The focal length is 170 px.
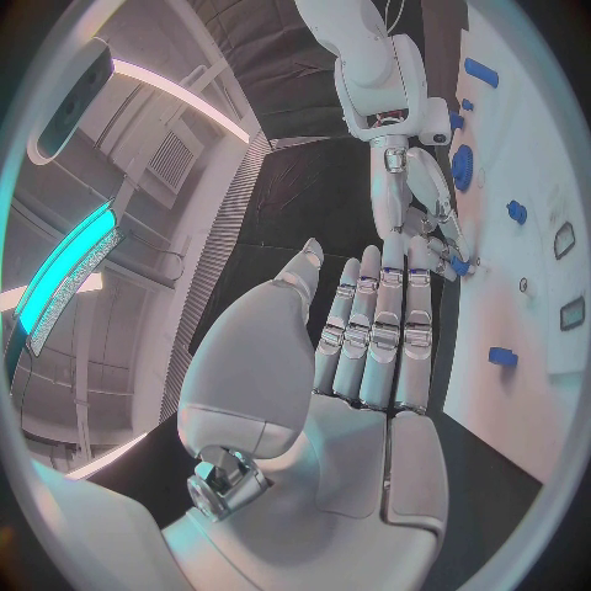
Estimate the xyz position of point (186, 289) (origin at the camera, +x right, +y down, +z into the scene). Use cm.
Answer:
(-113.8, -6.4, 146.8)

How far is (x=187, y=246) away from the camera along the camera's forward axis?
1622 mm

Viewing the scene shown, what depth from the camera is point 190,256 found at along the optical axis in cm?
156.8

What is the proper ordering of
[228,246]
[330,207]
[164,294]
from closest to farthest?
[330,207] < [228,246] < [164,294]

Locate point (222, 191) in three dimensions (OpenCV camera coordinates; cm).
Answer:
(-84.1, -94.0, 158.4)

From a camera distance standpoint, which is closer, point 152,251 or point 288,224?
point 288,224

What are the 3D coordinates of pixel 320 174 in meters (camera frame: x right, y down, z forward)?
(0.144, -0.640, 0.959)

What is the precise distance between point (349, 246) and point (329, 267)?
132 millimetres

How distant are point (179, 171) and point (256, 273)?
1.992 m

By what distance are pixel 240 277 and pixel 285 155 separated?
848 mm

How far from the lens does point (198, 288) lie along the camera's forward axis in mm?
1378

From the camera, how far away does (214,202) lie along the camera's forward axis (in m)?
1.595

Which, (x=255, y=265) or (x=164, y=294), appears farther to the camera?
(x=164, y=294)

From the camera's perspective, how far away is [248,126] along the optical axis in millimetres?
1734

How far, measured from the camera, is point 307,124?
1.017m

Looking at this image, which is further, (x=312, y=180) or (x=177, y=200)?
(x=177, y=200)

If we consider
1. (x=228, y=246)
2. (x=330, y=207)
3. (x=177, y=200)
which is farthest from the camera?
(x=177, y=200)

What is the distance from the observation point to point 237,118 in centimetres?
190.8

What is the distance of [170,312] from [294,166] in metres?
1.703

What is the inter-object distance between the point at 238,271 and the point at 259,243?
22.0 cm

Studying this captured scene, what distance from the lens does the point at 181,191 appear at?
2.005m

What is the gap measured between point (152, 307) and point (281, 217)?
2018 mm

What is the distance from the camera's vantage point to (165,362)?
136.8 cm
